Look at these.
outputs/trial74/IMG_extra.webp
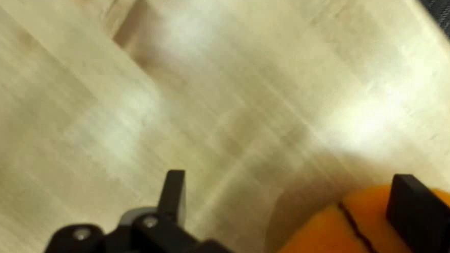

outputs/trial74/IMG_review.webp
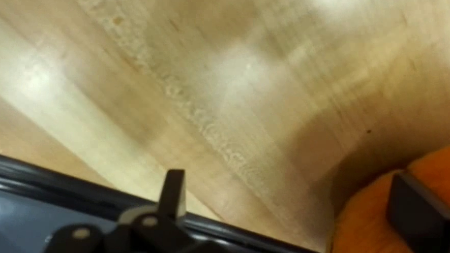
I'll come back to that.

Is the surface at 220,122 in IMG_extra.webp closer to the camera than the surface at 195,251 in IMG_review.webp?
nope
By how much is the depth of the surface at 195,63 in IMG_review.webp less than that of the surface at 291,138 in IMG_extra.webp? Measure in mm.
50 millimeters
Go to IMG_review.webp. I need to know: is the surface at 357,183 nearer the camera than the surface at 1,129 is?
nope
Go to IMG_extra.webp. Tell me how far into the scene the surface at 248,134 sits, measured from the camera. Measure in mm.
~203 millimeters
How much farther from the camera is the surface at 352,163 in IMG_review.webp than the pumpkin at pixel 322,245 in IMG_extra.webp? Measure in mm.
41 millimeters
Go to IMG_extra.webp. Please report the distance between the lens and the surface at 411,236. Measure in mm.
~141 millimeters
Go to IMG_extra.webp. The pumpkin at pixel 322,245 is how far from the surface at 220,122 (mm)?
~82 millimeters
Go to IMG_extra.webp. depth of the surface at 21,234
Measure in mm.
~195 millimeters
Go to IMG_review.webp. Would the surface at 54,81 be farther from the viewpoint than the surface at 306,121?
nope
